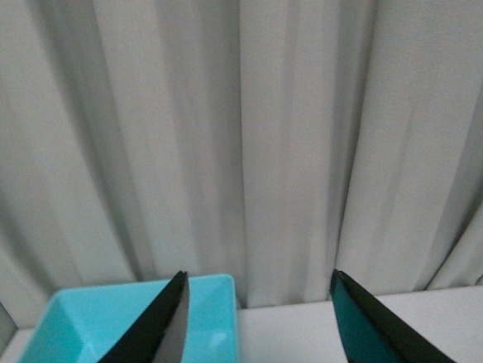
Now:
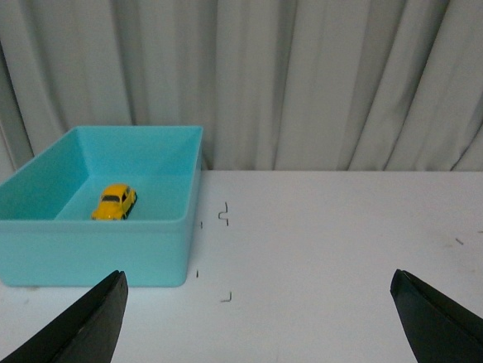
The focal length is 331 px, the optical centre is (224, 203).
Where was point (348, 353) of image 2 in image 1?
out of view
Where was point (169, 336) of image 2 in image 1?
out of view
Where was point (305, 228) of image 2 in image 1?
hidden
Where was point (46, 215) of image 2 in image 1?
hidden
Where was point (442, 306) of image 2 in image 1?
on the gripper
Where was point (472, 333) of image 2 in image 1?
on the gripper
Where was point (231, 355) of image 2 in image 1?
out of view
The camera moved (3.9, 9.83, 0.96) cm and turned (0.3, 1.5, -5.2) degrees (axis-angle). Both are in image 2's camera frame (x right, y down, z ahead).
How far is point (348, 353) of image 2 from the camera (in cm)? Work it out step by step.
Same point in image 1: out of view, so can't triangulate
Depth by eye ~ 35.9 cm
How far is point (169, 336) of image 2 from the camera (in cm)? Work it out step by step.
Same point in image 1: out of view, so can't triangulate
Depth by eye ~ 37.2 cm
